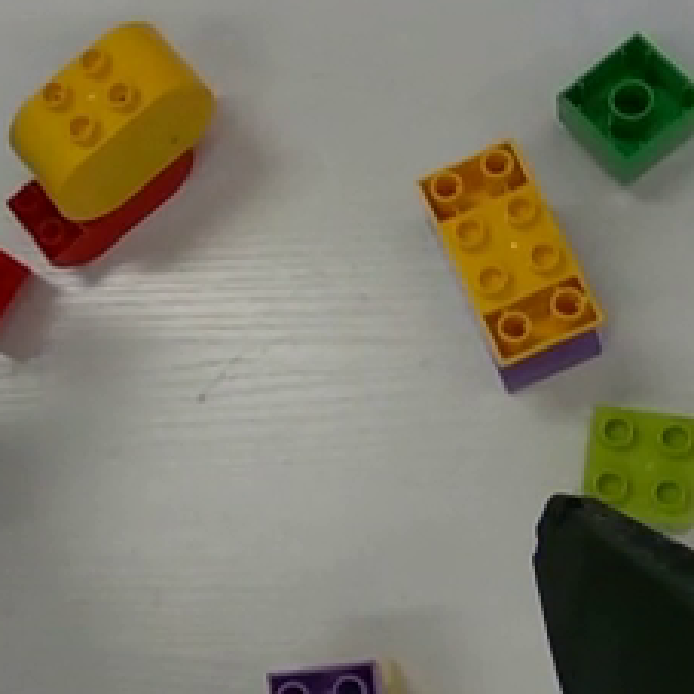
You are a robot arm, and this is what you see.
Relative to the camera, the purple brick @ (576, 350) sits at a depth of 14.1in.
Width-wise, the yellow rounded brick @ (102, 129) comes in at 2.3in.
The yellow rounded brick @ (102, 129) sits 14.8in from the camera.
Going straight from the yellow rounded brick @ (102, 129) to the purple brick @ (576, 350) covers 6.2in.
